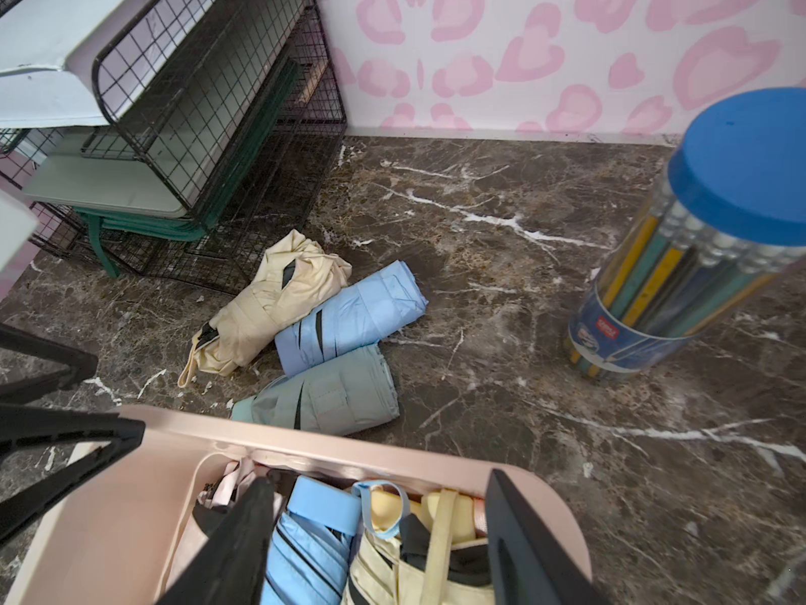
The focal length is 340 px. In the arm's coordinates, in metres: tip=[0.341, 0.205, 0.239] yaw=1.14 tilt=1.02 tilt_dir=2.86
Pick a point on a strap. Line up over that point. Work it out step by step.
Strap: at (439, 549)
Going straight down, the gripper lands at: (419, 511)
Gap right in the picture: about 0.012 m
Gap up in the picture: about -0.016 m
Picture right, in the arm's axes = (cos(yaw), sin(yaw)) = (cos(1.14), sin(1.14)) = (0.418, 0.909)
Picture up, in the arm's axes = (-sin(yaw), cos(yaw)) = (-0.909, 0.418)
Move = gap right * picture right + gap up * picture up = 0.012 * (0.418, 0.909) + (-0.016) * (-0.909, 0.418) = (0.020, 0.004) m
Target = tip + move = (0.341, 0.205) + (0.020, 0.004) = (0.361, 0.209) m
Distance to move = sqrt(0.020^2 + 0.004^2) = 0.02040 m
Lined up already (within 0.02 m)? 0.02040 >= 0.02, so no
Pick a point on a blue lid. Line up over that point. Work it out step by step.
Blue lid: at (759, 163)
Going straight down, the gripper lands at: (419, 511)
Gap right in the picture: about 0.150 m
Gap up in the picture: about 0.109 m
Picture right, in the arm's axes = (cos(yaw), sin(yaw)) = (cos(1.14), sin(1.14)) = (0.418, 0.909)
Picture up, in the arm's axes = (-sin(yaw), cos(yaw)) = (-0.909, 0.418)
Move = gap right * picture right + gap up * picture up = 0.150 * (0.418, 0.909) + 0.109 * (-0.909, 0.418) = (-0.036, 0.182) m
Target = tip + move = (0.341, 0.205) + (-0.036, 0.182) = (0.305, 0.387) m
Distance to move = sqrt((-0.036)^2 + 0.182^2) = 0.186 m
Lined up already (within 0.02 m)? 0.186 >= 0.02, so no
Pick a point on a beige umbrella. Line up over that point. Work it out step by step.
Beige umbrella: at (267, 306)
Going straight down, the gripper lands at: (419, 511)
Gap right in the picture: about -0.143 m
Gap up in the picture: about 0.168 m
Picture right, in the arm's axes = (cos(yaw), sin(yaw)) = (cos(1.14), sin(1.14)) = (0.418, 0.909)
Picture up, in the arm's axes = (-sin(yaw), cos(yaw)) = (-0.909, 0.418)
Move = gap right * picture right + gap up * picture up = -0.143 * (0.418, 0.909) + 0.168 * (-0.909, 0.418) = (-0.212, -0.060) m
Target = tip + move = (0.341, 0.205) + (-0.212, -0.060) = (0.129, 0.145) m
Distance to move = sqrt((-0.212)^2 + (-0.060)^2) = 0.220 m
Lined up already (within 0.02 m)? 0.220 >= 0.02, so no
